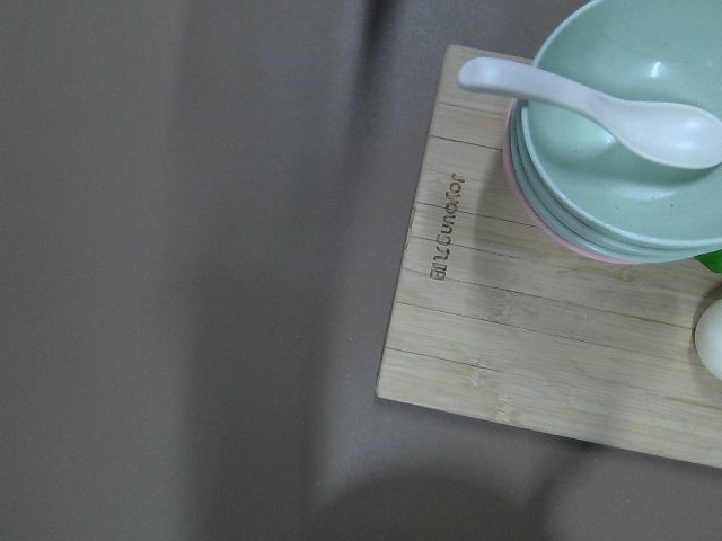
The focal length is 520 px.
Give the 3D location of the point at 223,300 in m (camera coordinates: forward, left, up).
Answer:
(0.357, 0.095, -0.022)

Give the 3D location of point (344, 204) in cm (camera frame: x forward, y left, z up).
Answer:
(35.6, 1.2, 4.4)

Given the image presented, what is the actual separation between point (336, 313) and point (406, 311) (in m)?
0.05

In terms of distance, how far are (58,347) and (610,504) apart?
0.39 metres

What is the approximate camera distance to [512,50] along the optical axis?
356 millimetres

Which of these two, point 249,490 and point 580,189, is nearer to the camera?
point 580,189

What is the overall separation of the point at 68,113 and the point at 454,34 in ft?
0.90

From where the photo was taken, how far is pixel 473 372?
0.34 m

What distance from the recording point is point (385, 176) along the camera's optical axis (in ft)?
1.17

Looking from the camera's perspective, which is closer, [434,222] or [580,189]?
[580,189]

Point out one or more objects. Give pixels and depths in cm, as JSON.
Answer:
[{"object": "wooden board", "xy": [542, 339], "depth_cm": 34.2}]

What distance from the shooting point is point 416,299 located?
1.128 ft

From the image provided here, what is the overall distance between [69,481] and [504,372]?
1.000 ft

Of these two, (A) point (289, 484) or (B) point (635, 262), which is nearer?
(B) point (635, 262)

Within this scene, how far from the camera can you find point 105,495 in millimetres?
356

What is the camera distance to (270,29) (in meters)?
0.36

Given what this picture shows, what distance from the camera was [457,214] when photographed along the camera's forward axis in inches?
13.51

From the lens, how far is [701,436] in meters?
0.34
